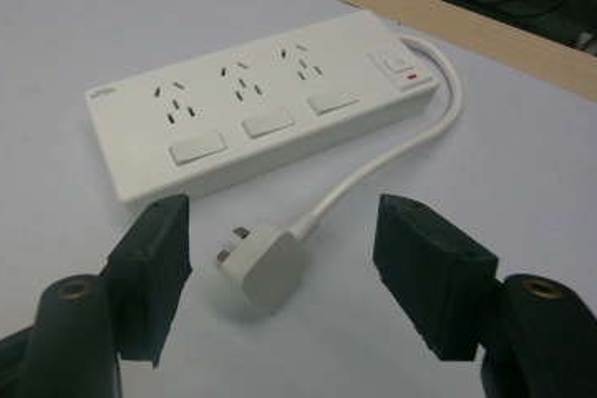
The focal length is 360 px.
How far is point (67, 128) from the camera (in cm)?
23.6
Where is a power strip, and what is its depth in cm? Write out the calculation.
Location: (213, 120)
Endpoints: (104, 155), (419, 62)
Size in the image = √((419 − 104)² + (155 − 62)²) = 328 px
True size ≈ 21.0 cm
Depth = focal length × true size ÷ size in the image = 360 × 21.0 ÷ 328 = 23.0 cm
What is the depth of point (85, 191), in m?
0.21
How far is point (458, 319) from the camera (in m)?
0.07
